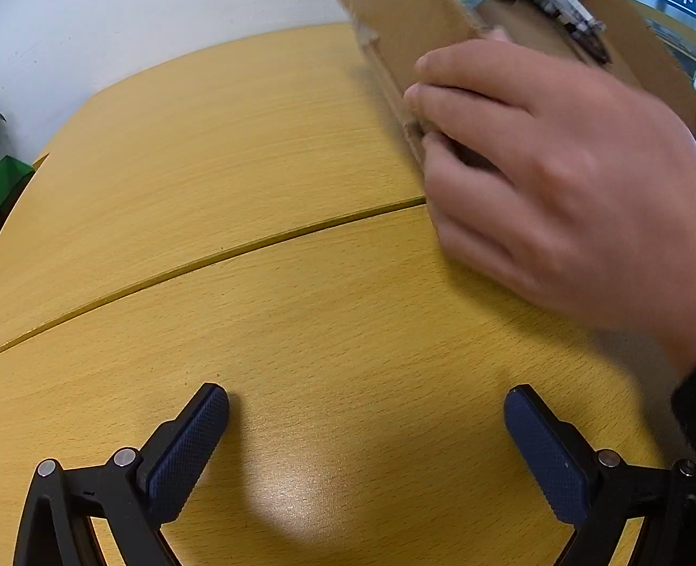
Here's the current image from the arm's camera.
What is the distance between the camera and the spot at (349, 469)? The spot at (349, 469) sits about 9.9 centimetres away.
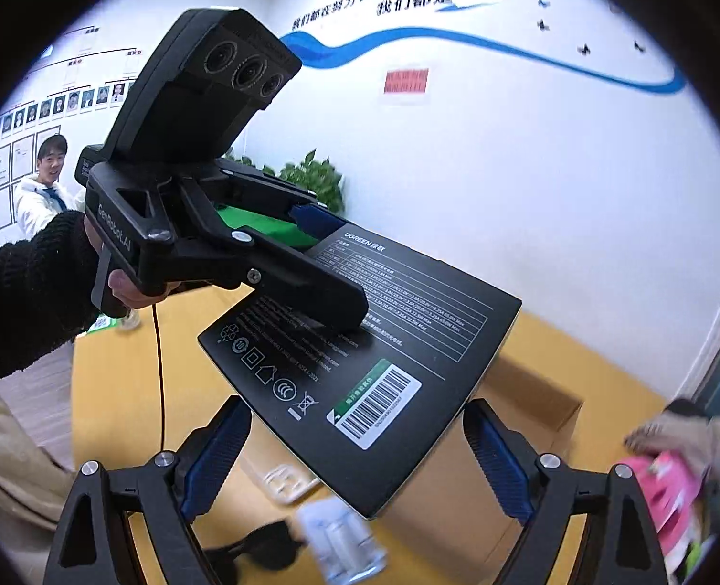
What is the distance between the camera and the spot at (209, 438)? The spot at (209, 438) sits about 7.9 centimetres away.
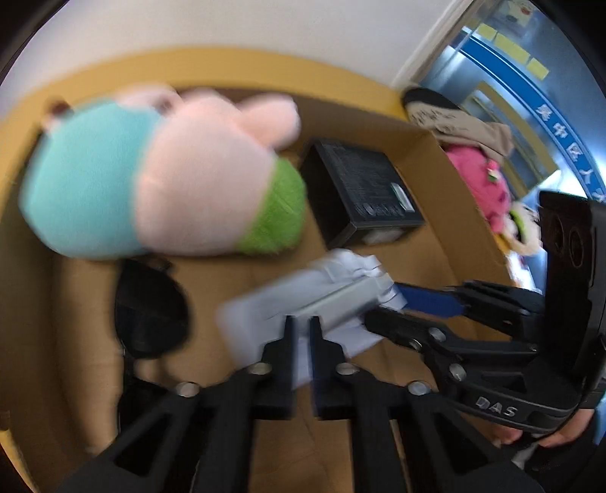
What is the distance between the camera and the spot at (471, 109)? The spot at (471, 109) sits about 54.3 centimetres away.
